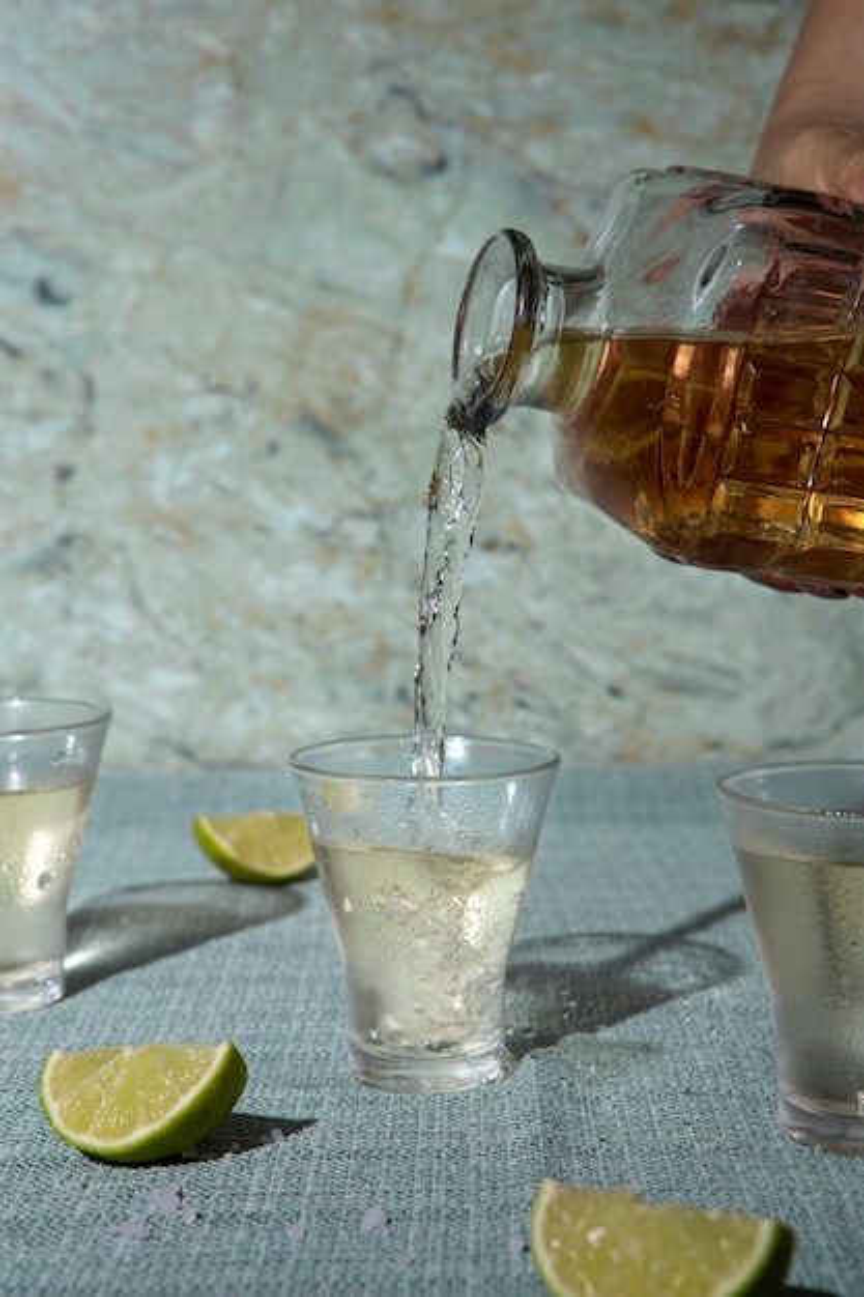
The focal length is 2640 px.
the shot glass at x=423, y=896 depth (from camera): 51.9 cm.
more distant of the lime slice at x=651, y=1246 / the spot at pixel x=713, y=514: The spot at pixel x=713, y=514.
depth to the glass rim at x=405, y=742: 56.6 cm.
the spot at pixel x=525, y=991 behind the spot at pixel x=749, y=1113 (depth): 7.6 cm.
